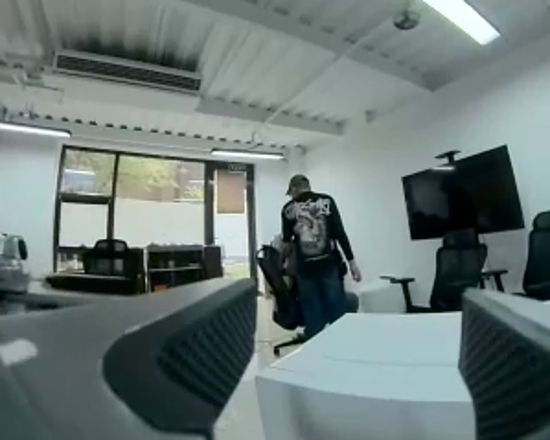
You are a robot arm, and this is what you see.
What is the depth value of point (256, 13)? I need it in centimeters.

181.9 cm

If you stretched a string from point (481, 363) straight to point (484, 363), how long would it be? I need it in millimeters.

2 mm

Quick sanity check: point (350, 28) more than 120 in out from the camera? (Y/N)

N

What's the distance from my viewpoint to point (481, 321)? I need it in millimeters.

78 mm

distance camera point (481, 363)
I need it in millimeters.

78 mm

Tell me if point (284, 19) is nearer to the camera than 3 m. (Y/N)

Y

